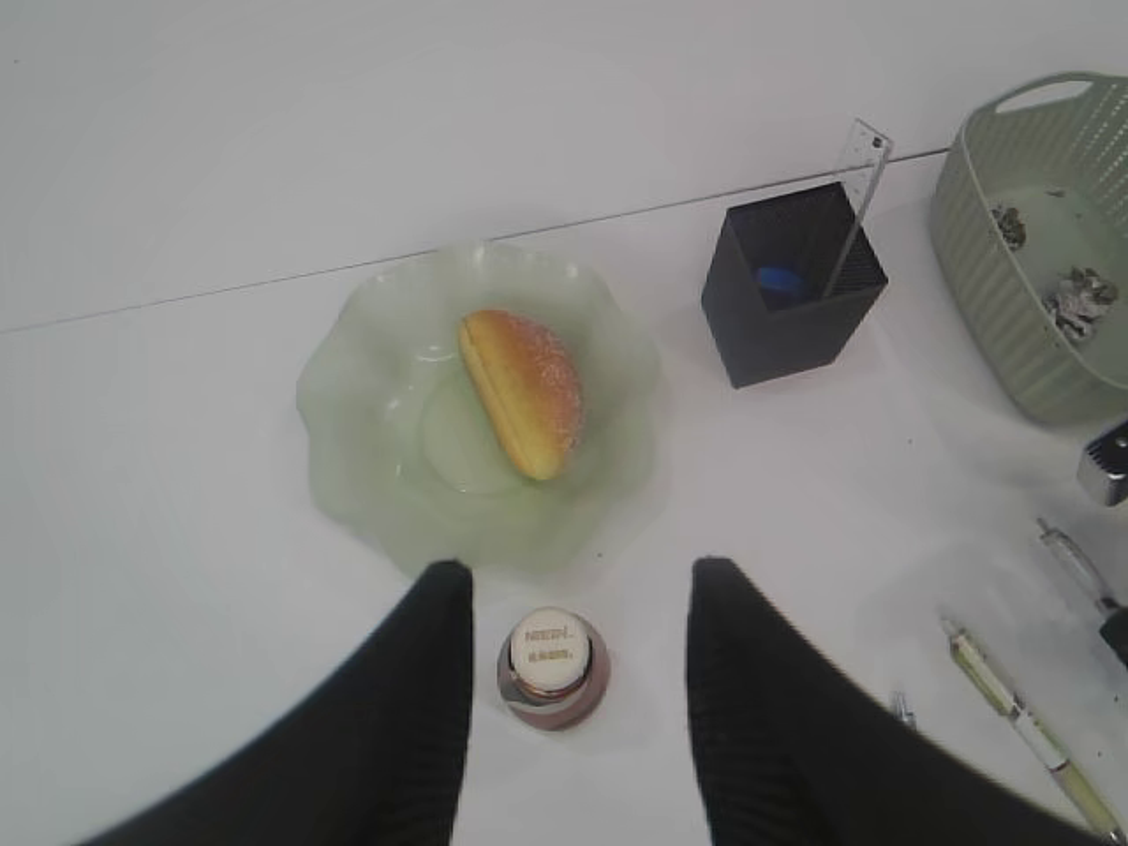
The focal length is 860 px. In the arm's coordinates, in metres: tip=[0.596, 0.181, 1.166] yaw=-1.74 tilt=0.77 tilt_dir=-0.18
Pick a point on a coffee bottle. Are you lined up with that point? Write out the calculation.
Coffee bottle: at (552, 667)
Going straight down, the gripper lands at: (566, 724)
Offset right in the picture ≈ -0.006 m
Offset up in the picture ≈ 0.018 m
Picture right, in the arm's axes = (cos(yaw), sin(yaw)) = (cos(-1.74), sin(-1.74)) = (-0.168, -0.986)
Picture up, in the arm's axes = (-sin(yaw), cos(yaw)) = (0.986, -0.168)
Move = offset right · picture right + offset up · picture up = -0.006 · (-0.168, -0.986) + 0.018 · (0.986, -0.168) = (0.019, 0.003) m
Target = tip + move = (0.596, 0.181) + (0.019, 0.003) = (0.615, 0.184) m
Distance to move = √(0.019² + 0.003²) = 0.019 m
Lined up (within 0.02 m)? 0.019 < 0.02, so yes
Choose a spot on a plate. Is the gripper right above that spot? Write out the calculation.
Plate: at (353, 423)
Going straight down, the gripper lands at: (566, 724)
Offset right in the picture ≈ -0.131 m
Offset up in the picture ≈ 0.172 m
Picture right, in the arm's axes = (cos(yaw), sin(yaw)) = (cos(-1.74), sin(-1.74)) = (-0.168, -0.986)
Picture up, in the arm's axes = (-sin(yaw), cos(yaw)) = (0.986, -0.168)
Move = offset right · picture right + offset up · picture up = -0.131 · (-0.168, -0.986) + 0.172 · (0.986, -0.168) = (0.192, 0.100) m
Target = tip + move = (0.596, 0.181) + (0.192, 0.100) = (0.788, 0.281) m
Distance to move = √(0.192² + 0.100²) = 0.216 m
Lined up (within 0.02 m)? 0.216 ≥ 0.02, so no
